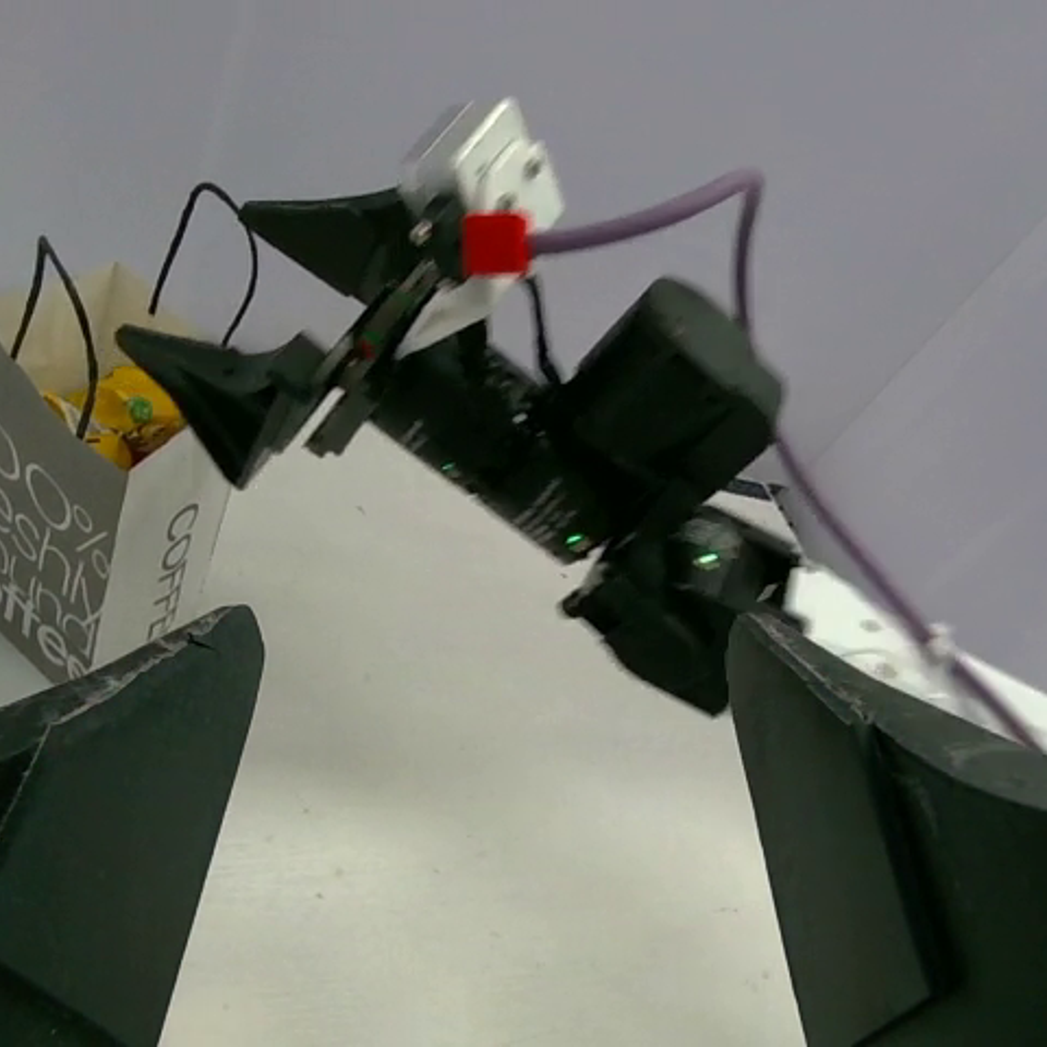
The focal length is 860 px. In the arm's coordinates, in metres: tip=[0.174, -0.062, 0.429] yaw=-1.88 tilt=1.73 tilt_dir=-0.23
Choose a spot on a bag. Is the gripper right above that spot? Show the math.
Bag: pixel (46, 524)
Spot straight below the gripper: below the picture
Gap right in the picture ≈ -0.140 m
Gap up in the picture ≈ 0.248 m
Picture right, in the arm's axes = (cos(yaw), sin(yaw)) = (cos(-1.88), sin(-1.88)) = (-0.304, -0.953)
Picture up, in the arm's axes = (-sin(yaw), cos(yaw)) = (0.953, -0.304)
Move = gap right · picture right + gap up · picture up = -0.140 · (-0.304, -0.953) + 0.248 · (0.953, -0.304) = (0.279, 0.058) m
Target = tip + move = (0.174, -0.062) + (0.279, 0.058) = (0.453, -0.004) m
Distance to move = √(0.279² + 0.058²) = 0.285 m
Lined up (within 0.02 m)? 0.285 ≥ 0.02, so no
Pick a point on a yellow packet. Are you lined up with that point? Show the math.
Yellow packet: pixel (116, 415)
Spot straight below the gripper: below the picture
Gap right in the picture ≈ -0.124 m
Gap up in the picture ≈ 0.276 m
Picture right, in the arm's axes = (cos(yaw), sin(yaw)) = (cos(-1.88), sin(-1.88)) = (-0.304, -0.953)
Picture up, in the arm's axes = (-sin(yaw), cos(yaw)) = (0.953, -0.304)
Move = gap right · picture right + gap up · picture up = -0.124 · (-0.304, -0.953) + 0.276 · (0.953, -0.304) = (0.301, 0.034) m
Target = tip + move = (0.174, -0.062) + (0.301, 0.034) = (0.475, -0.028) m
Distance to move = √(0.301² + 0.034²) = 0.303 m
Lined up (within 0.02 m)? 0.303 ≥ 0.02, so no
